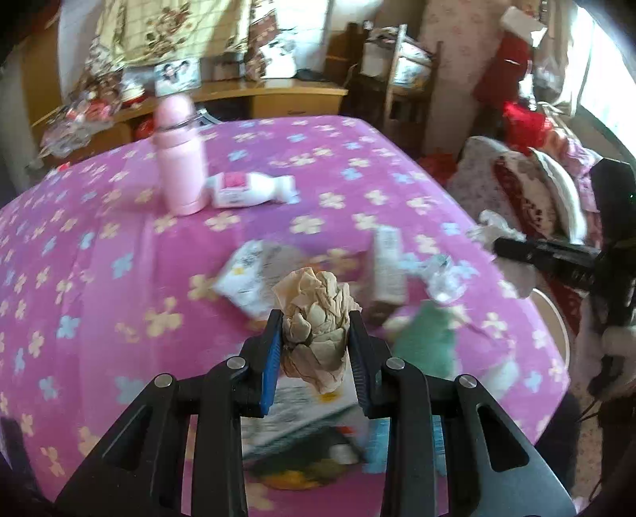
camera depth of the crumpled beige paper ball near (316, 318) ... 4.2 inches
viewer distance to the surface at (289, 107) ... 45.8 inches
the surface at (414, 298) camera range ... 11.0 inches
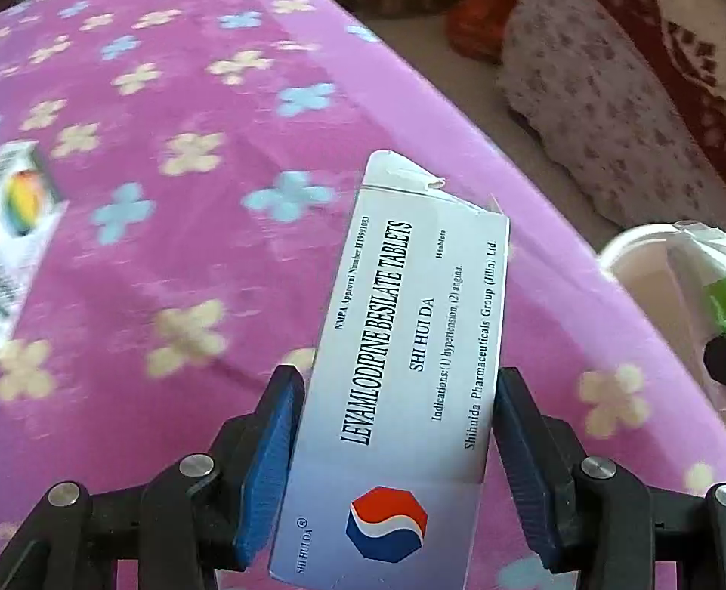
camera depth of the bin near (637, 251) ... 14.2 inches
viewer distance to the surface at (423, 394) ... 4.2 inches
the white empty tablet box near (411, 372) camera range ... 4.3 inches
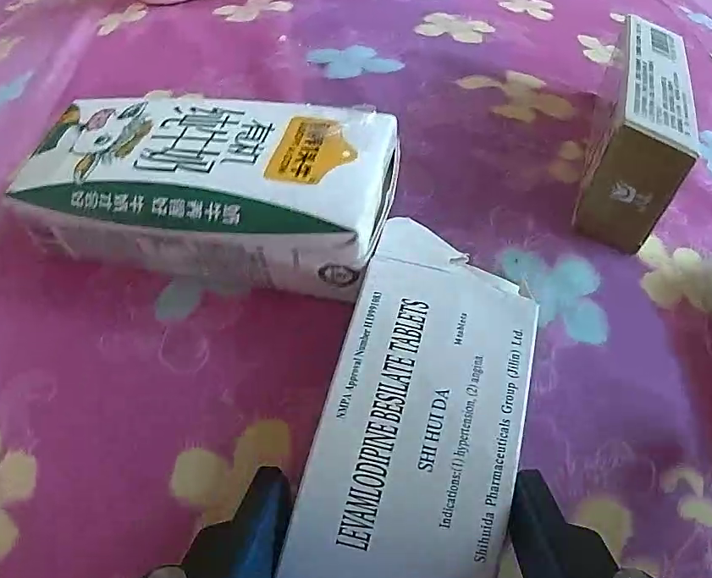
camera depth of the surface at (584, 550) ... 3.1 inches
viewer distance to the surface at (34, 16) ... 12.2 inches
the surface at (275, 374) camera range ... 5.5 inches
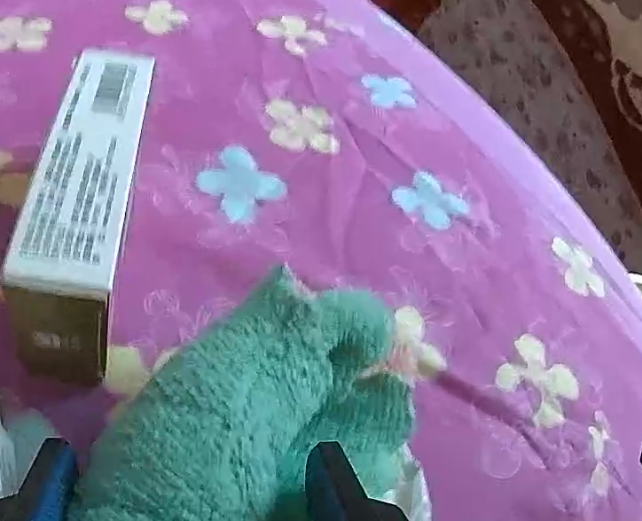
camera depth of the long grey carton near (79, 190) ... 5.2 inches
viewer distance to the surface at (467, 18) ... 35.8 inches
the green fluffy cloth near (235, 457) camera range ... 3.9 inches
